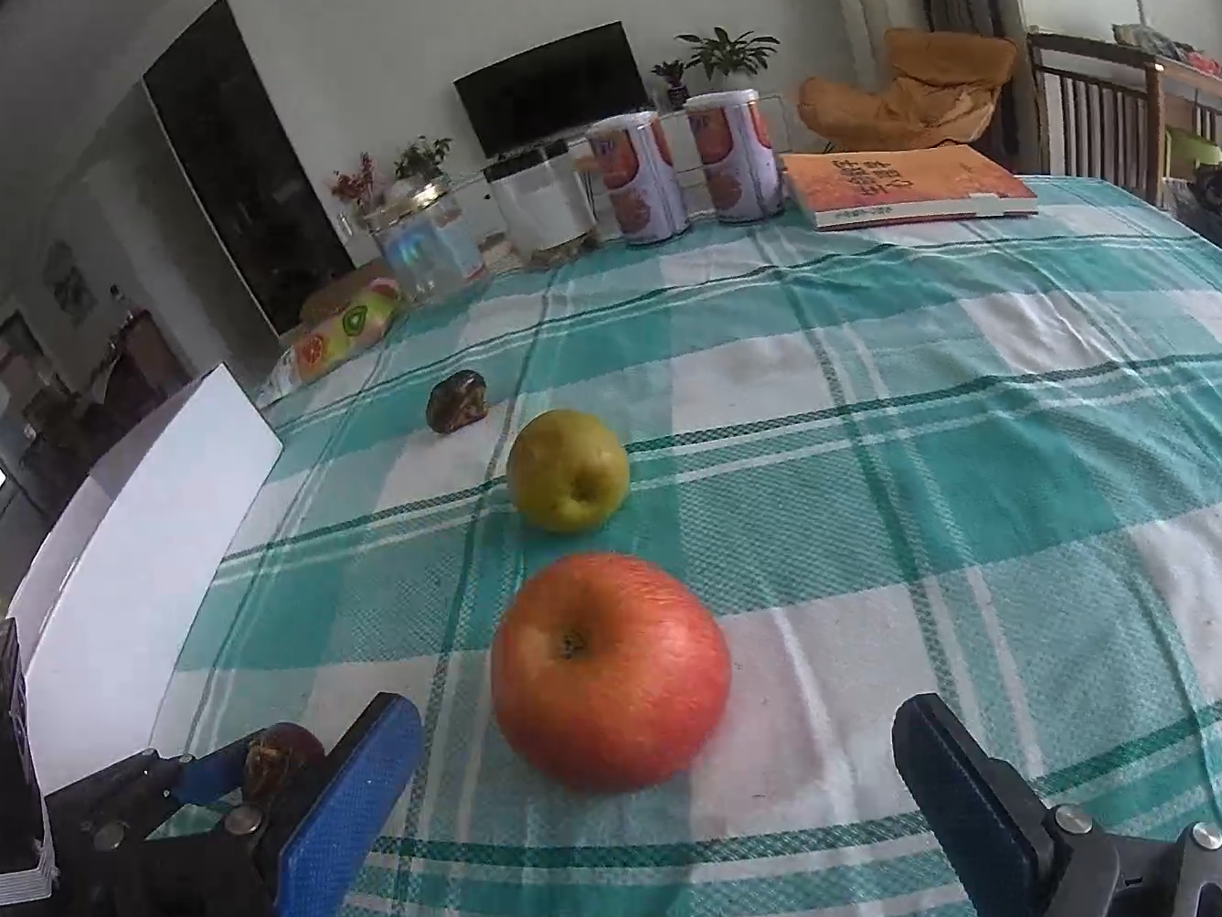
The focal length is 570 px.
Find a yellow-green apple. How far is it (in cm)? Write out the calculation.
Position in the image: (568, 470)
Edges: (505, 471), (630, 471)
Apparent span = 630 - 505 = 125 px
Real span ≈ 4.9 cm
Depth = focal length × real span / apparent span = 570 × 4.9 / 125 = 22.3 cm
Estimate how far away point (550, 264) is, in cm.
48.1
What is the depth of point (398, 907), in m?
0.143
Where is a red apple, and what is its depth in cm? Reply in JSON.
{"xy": [611, 671], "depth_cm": 12.6}
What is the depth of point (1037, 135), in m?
1.351
